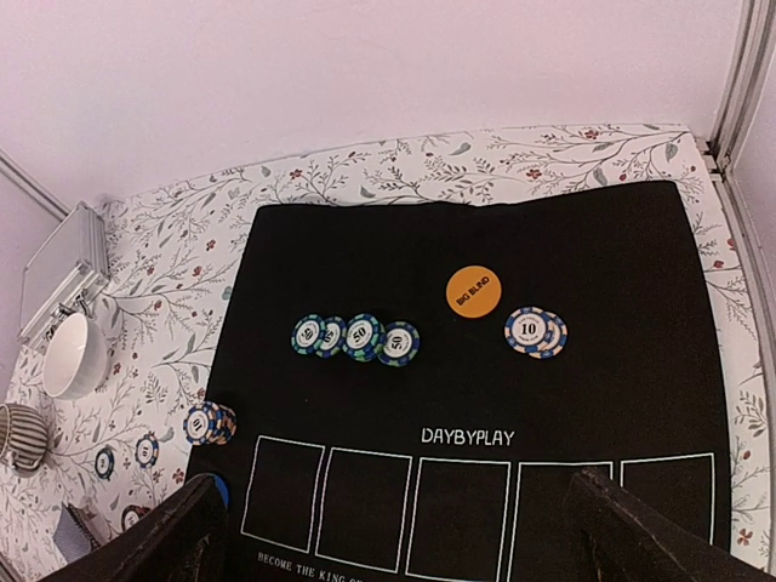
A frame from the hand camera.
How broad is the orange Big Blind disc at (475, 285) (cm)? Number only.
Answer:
4.8
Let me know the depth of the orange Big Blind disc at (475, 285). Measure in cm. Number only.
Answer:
35.5
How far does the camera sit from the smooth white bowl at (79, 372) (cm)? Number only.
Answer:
39.6
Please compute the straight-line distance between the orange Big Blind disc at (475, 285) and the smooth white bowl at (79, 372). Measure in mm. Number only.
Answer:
464
